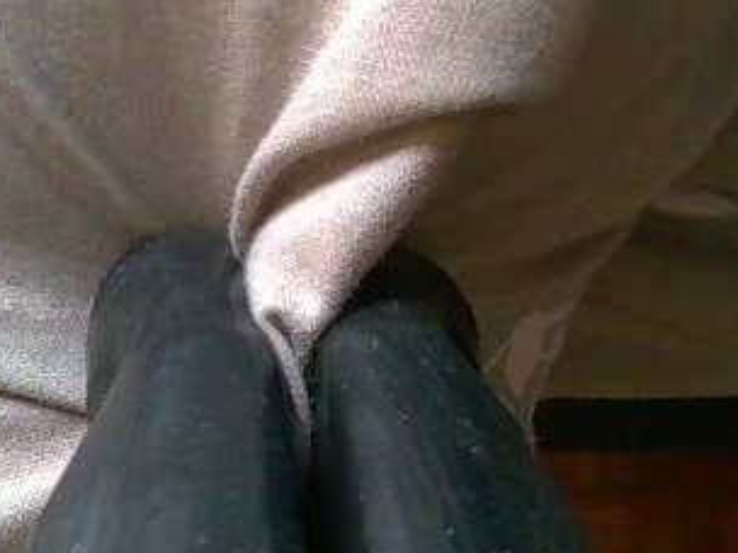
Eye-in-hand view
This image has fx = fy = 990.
Checking the spot at pixel (146, 156) against the spot at pixel (353, 471), the farther from the camera turns out to be the spot at pixel (146, 156).
The camera is separated from the spot at pixel (66, 498) by 6.0 cm.
As far as I can tell, the spot at pixel (81, 406) is 9.7 cm from the camera.
The distance separating the spot at pixel (66, 498) and the spot at pixel (81, 406) is roughly 3.8 cm.
Looking through the camera, the spot at pixel (472, 105) is about 7.0 cm away.
